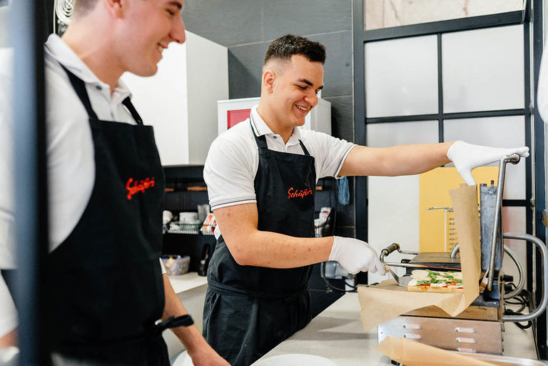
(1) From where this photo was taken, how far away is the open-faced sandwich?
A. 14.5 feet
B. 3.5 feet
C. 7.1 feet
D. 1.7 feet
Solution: C
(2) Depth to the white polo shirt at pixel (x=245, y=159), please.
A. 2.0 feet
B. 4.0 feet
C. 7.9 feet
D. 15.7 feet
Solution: C
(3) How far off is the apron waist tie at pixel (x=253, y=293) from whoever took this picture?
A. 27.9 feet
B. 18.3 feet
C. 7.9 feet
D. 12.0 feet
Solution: C
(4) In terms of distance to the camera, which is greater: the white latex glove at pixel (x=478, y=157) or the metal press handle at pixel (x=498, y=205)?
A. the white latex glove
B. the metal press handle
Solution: A
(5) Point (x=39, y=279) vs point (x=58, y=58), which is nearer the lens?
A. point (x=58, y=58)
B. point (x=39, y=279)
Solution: B
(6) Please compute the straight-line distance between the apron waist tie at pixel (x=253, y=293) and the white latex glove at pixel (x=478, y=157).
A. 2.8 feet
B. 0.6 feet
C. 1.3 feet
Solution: A
